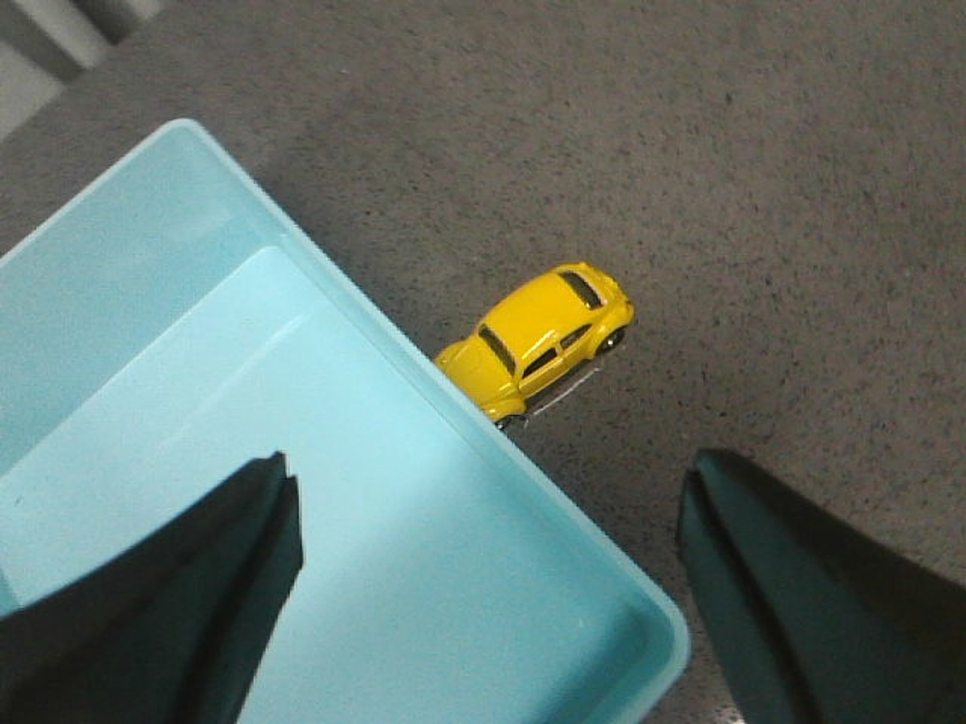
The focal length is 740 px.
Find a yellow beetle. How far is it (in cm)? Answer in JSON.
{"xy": [568, 315], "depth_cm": 34.0}
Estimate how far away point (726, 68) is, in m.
0.419
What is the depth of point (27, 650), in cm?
6.4
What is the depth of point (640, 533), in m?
0.329
